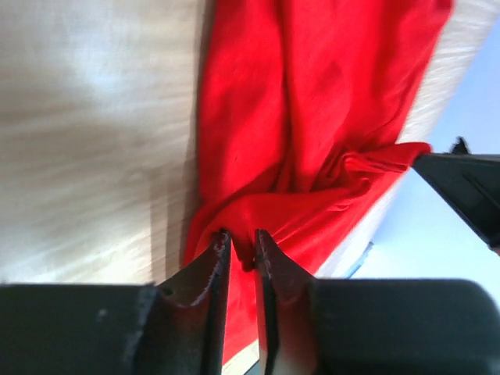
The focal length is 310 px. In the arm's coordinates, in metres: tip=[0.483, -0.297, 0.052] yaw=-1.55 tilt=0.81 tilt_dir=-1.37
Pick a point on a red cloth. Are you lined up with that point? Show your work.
Red cloth: at (311, 81)
Going straight down, the gripper lands at: (217, 207)
Gap right in the image ≈ 0.070 m
Gap up in the image ≈ 0.046 m
Image right, in the arm's axes = (cos(yaw), sin(yaw)) = (cos(-1.55), sin(-1.55)) = (0.021, -1.000)
Image up, in the arm's axes = (-sin(yaw), cos(yaw)) = (1.000, 0.021)
Move = gap right × image right + gap up × image up = 0.070 × (0.021, -1.000) + 0.046 × (1.000, 0.021) = (0.047, -0.069) m
New position = tip + move = (0.483, -0.297) + (0.047, -0.069) = (0.530, -0.366) m
Distance to move = √(0.047² + (-0.069)²) = 0.083 m
Lined up (within 0.02 m)? 0.083 ≥ 0.02, so no
